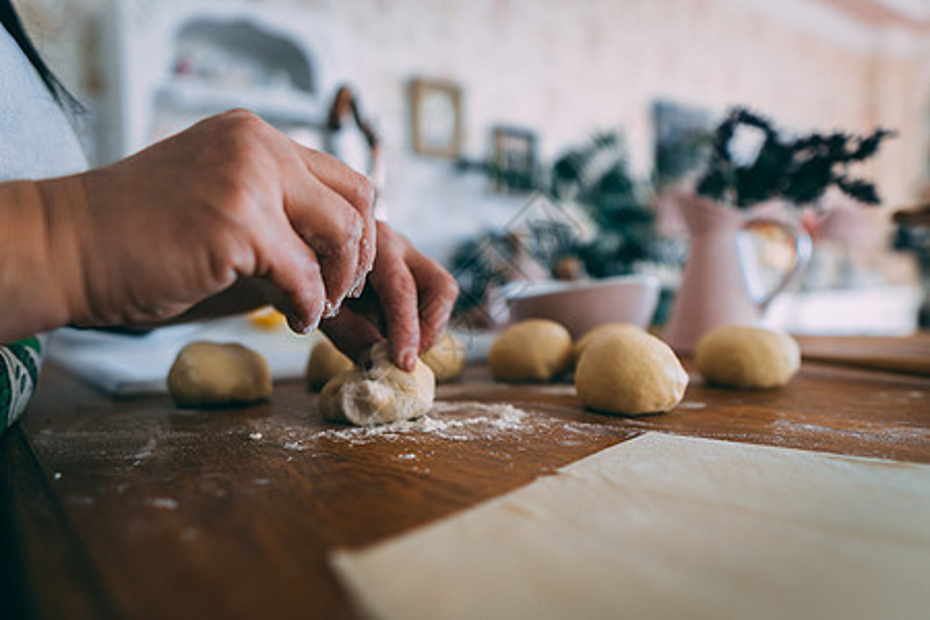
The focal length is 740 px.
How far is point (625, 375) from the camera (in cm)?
41.7
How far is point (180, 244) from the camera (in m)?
0.28
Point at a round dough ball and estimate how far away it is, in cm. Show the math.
Location: (379, 393)
Opposite edges: (319, 404), (435, 383)
Apparent size = sqrt((435 - 319)**2 + (404 - 383)**2) = 118 px
Physical size ~ 6.4 cm
Distance from the camera = focal length * physical size / apparent size = 740 * 6.4 / 118 = 40.1 cm
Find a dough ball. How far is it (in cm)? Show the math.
Location: (629, 375)
Opposite edges: (575, 370), (687, 379)
Apparent size = sqrt((687 - 575)**2 + (379 - 370)**2) = 112 px
Physical size ~ 6.4 cm
Distance from the camera = focal length * physical size / apparent size = 740 * 6.4 / 112 = 42.3 cm
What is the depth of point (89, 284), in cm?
27.4
